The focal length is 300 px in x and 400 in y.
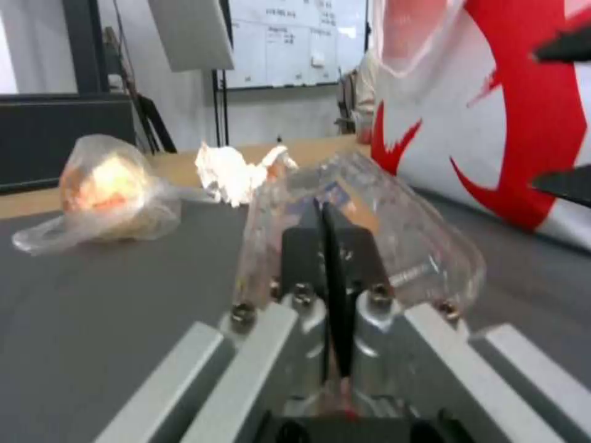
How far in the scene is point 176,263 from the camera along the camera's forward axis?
0.242 meters

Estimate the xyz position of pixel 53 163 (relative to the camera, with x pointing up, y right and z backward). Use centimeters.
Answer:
(6.2, -33.6, -41.2)

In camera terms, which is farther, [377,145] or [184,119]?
[184,119]

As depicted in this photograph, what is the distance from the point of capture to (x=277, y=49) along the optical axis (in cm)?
280.6

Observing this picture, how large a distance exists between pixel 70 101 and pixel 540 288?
0.551 meters

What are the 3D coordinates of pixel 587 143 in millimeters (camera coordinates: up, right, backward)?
(47, 231, -234)

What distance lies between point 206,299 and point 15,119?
373mm

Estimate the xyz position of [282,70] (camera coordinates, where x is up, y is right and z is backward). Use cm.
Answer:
(110.1, -12.0, -286.5)

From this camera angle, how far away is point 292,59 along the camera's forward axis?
9.493ft

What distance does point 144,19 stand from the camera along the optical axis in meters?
2.345

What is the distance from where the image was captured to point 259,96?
3016 mm

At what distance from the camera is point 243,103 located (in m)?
2.952

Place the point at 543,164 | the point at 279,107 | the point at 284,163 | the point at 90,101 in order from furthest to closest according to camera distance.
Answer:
the point at 279,107 → the point at 90,101 → the point at 284,163 → the point at 543,164

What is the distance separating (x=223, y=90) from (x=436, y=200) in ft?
5.917

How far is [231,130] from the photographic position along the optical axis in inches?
116.54

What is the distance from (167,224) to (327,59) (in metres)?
3.119

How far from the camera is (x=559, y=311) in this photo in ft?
0.633

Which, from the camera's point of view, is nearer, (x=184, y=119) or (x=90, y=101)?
(x=90, y=101)

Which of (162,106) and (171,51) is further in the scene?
(162,106)

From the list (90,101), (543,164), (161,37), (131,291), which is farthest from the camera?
(161,37)

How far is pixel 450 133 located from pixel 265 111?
2.922 meters

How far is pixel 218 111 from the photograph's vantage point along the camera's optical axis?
8.360 feet

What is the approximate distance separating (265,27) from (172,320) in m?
2.871
